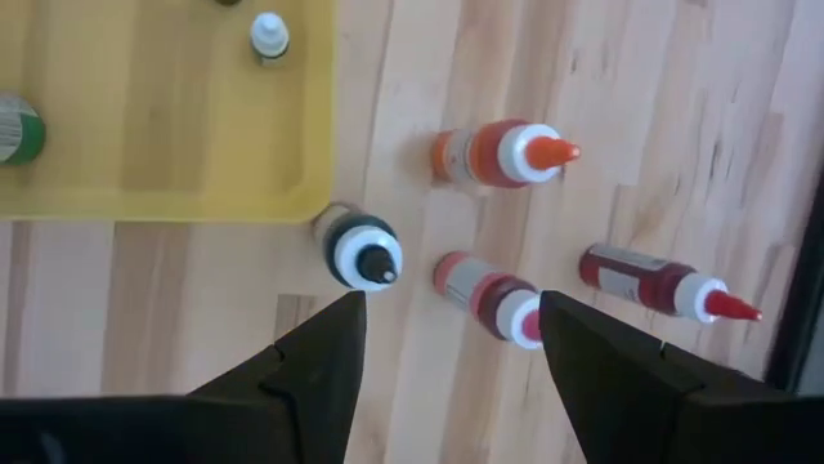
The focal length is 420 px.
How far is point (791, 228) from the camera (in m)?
0.403
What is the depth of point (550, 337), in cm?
9.8
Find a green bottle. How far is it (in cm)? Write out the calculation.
Position in the image: (21, 123)
Edge pixels: (22, 99), (22, 163)
Span in pixels = 163 - 99 = 64 px
Physical span ≈ 3.0 cm
Depth = focal length · physical span / span in pixels = 420 · 3.0 / 64 = 19.7 cm
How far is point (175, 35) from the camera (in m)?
0.222
